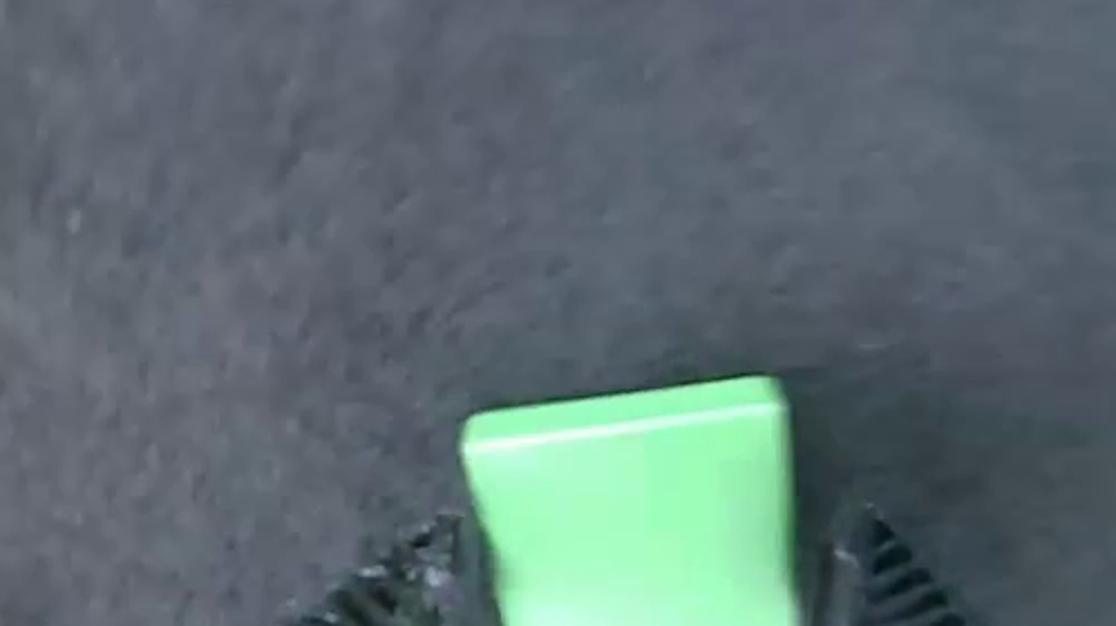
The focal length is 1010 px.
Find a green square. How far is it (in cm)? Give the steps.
Pixel: (638, 526)
Endpoints: (486, 545), (795, 514)
Apparent span = sqrt((795 - 486)^2 + (545 - 514)^2) = 311 px
Real span ≈ 3.6 cm
Depth = focal length * real span / apparent span = 1010 * 3.6 / 311 = 11.7 cm
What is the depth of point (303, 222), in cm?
11.2
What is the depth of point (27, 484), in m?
0.127
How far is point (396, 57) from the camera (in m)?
0.105
